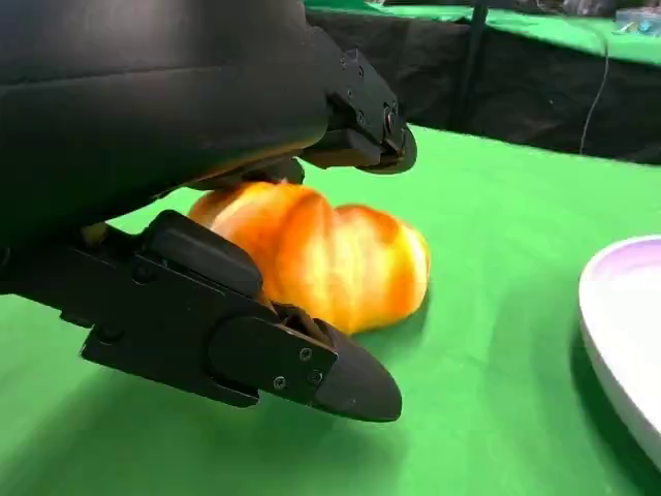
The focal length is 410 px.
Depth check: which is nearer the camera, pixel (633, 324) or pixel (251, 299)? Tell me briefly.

Should be pixel (251, 299).

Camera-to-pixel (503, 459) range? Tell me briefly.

Approximately 0.121 m.

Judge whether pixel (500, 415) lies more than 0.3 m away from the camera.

No.

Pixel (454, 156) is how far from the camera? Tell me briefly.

Roughly 0.377 m from the viewpoint.

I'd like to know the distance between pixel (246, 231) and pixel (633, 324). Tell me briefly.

Looks like 0.159 m.

